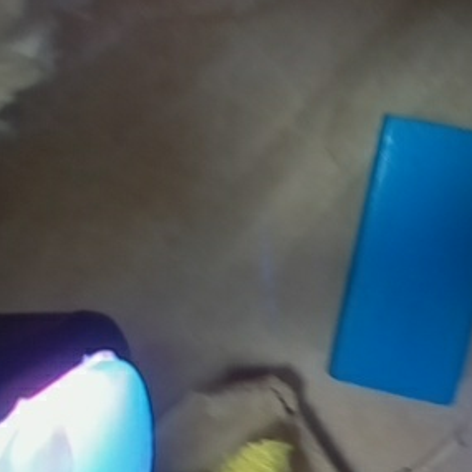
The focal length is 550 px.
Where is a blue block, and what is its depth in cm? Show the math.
Position in the image: (439, 178)
Edges: (392, 391), (451, 128)
Span in pixels = √((451 − 392)² + (391 − 128)²) = 270 px
Physical span ≈ 6.0 cm
Depth = focal length × physical span ÷ span in pixels = 550 × 6.0 ÷ 270 = 12.2 cm
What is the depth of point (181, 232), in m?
0.13
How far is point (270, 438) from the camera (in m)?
0.13
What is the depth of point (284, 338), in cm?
13.6
